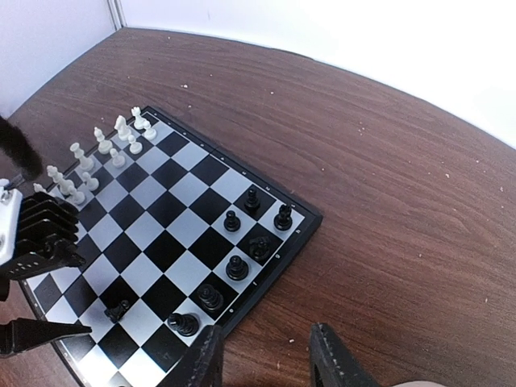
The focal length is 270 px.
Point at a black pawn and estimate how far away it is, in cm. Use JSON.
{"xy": [237, 268], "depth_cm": 22.2}
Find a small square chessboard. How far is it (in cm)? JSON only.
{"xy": [155, 242], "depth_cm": 24.4}
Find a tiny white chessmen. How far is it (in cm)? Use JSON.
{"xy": [105, 144], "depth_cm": 30.0}
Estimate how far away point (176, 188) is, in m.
0.278
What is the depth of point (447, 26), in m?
0.311
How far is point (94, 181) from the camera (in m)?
0.273
